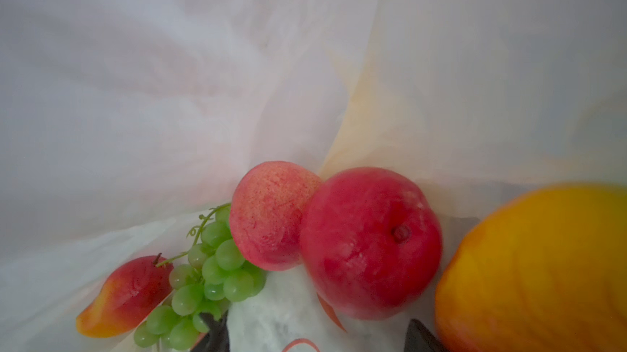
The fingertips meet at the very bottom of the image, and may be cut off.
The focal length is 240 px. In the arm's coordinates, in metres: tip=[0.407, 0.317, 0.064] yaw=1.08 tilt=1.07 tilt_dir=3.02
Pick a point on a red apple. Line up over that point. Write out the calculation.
Red apple: pixel (370, 235)
Going straight down, the gripper lands at: (364, 334)
Error right in the image ~ 0.027 m
Error up in the image ~ 0.030 m
Image right, in the arm's axes = (cos(yaw), sin(yaw)) = (cos(1.08), sin(1.08)) = (0.471, 0.882)
Image up, in the arm's axes = (-sin(yaw), cos(yaw)) = (-0.882, 0.471)
Move = error right * image right + error up * image up = 0.027 * (0.471, 0.882) + 0.030 * (-0.882, 0.471) = (-0.014, 0.038) m
New position = tip + move = (0.407, 0.317) + (-0.014, 0.038) = (0.393, 0.355) m
Length of the move = sqrt((-0.014)**2 + 0.038**2) = 0.040 m
Lined up before the move (within 0.02 m)? 0.040 >= 0.02, so no
